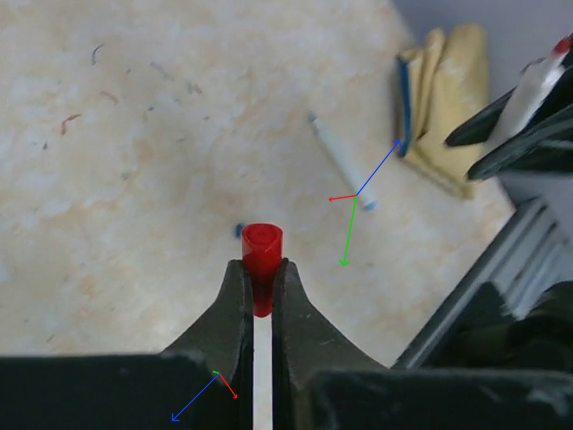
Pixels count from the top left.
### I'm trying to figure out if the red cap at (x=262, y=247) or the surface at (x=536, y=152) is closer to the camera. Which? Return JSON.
{"estimate": "red cap at (x=262, y=247)"}

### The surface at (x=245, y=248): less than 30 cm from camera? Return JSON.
{"estimate": true}

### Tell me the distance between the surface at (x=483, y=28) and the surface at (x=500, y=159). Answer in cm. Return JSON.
{"estimate_cm": 48.5}

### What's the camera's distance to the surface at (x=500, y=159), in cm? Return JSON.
{"estimate_cm": 23.4}

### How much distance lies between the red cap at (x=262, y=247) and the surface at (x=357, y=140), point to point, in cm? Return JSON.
{"estimate_cm": 38.5}

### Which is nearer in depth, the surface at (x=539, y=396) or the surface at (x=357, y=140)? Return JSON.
{"estimate": "surface at (x=539, y=396)"}

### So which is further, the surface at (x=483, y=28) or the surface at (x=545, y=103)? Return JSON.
{"estimate": "surface at (x=483, y=28)"}

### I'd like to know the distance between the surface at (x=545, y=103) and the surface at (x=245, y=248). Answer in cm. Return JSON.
{"estimate_cm": 17.9}

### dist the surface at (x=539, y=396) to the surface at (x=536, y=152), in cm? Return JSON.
{"estimate_cm": 24.3}

